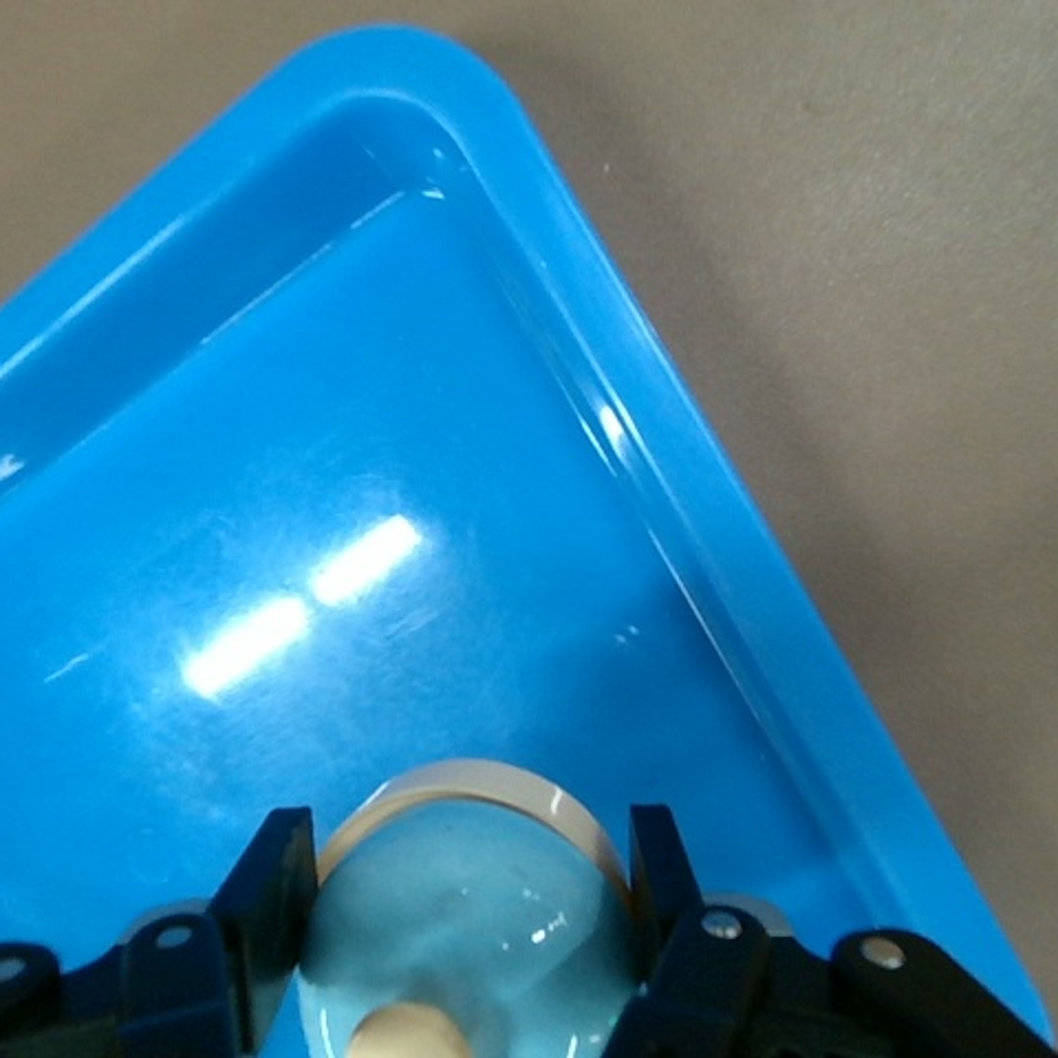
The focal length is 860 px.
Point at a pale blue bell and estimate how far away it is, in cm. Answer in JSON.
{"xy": [455, 926], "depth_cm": 12.1}
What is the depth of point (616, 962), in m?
0.13
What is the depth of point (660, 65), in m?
0.18
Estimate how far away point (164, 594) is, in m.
0.23
